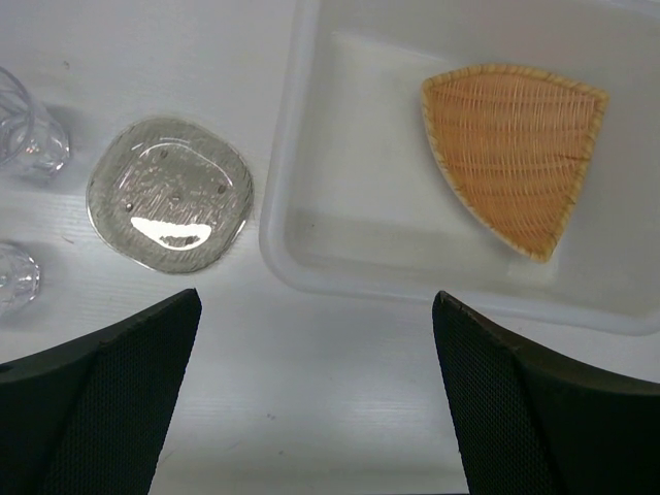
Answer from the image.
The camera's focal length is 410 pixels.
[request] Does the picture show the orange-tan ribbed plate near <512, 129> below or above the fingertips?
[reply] In the picture, the orange-tan ribbed plate near <512, 129> is above the fingertips.
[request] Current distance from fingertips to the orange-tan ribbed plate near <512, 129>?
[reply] I'd put it at 16.3 in.
